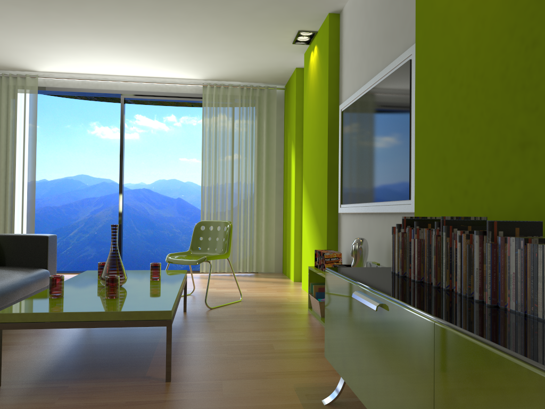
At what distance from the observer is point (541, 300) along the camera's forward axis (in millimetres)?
1108

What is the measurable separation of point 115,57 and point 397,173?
405 centimetres

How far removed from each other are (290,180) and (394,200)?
129 inches

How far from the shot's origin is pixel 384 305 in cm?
143

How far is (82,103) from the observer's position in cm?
1199

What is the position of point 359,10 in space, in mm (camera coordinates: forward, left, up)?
(3691, -681, 1513)

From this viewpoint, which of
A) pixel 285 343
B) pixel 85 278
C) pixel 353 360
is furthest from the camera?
pixel 85 278

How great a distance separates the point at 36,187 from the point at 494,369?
1217 cm

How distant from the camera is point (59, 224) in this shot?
461 inches

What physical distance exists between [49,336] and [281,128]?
438 centimetres

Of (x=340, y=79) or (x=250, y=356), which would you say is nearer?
(x=250, y=356)

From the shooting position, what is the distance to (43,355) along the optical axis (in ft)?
8.86

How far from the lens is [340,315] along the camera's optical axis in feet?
6.24

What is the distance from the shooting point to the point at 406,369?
126 centimetres

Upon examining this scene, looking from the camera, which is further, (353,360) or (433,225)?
(433,225)

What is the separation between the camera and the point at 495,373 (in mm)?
878

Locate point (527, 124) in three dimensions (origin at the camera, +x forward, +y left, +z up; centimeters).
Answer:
(157, -85, 26)

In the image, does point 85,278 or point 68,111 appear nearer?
point 85,278

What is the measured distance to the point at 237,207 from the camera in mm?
6443

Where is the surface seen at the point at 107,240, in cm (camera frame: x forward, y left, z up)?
(1217, 425, -93)

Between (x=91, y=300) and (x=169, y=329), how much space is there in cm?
55

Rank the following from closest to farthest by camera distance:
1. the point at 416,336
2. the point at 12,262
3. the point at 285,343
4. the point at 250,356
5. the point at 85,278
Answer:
the point at 416,336, the point at 250,356, the point at 285,343, the point at 85,278, the point at 12,262

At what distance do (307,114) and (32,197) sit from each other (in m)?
3.73
